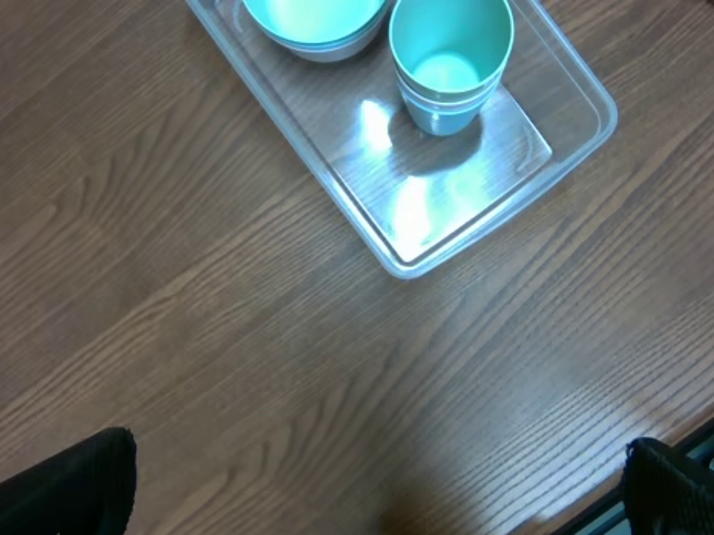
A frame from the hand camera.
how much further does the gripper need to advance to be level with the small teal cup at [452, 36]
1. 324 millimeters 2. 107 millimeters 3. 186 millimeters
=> 1
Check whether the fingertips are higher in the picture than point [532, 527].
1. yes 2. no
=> 1
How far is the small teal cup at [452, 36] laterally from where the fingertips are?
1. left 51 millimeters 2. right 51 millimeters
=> 2
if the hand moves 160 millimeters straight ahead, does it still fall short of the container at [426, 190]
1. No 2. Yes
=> 2
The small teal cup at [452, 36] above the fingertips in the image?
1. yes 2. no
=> 1
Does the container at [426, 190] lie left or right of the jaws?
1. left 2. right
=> 2
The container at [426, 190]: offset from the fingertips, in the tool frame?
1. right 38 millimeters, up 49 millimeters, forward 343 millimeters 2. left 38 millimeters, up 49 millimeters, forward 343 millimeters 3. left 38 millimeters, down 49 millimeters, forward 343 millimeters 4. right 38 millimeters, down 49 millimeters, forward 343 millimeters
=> 4
